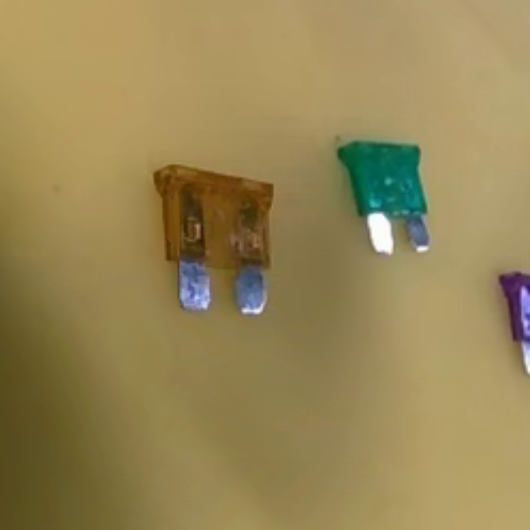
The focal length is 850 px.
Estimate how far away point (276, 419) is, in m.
0.11
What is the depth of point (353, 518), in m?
0.11
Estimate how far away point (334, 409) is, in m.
0.12
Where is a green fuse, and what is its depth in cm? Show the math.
Location: (385, 169)
Opposite edges: (378, 143), (391, 254)
Size in the image = √((391 - 378)² + (254 - 143)²) = 112 px
True size ≈ 1.9 cm
Depth = focal length × true size / size in the image = 850 × 1.9 / 112 = 14.4 cm
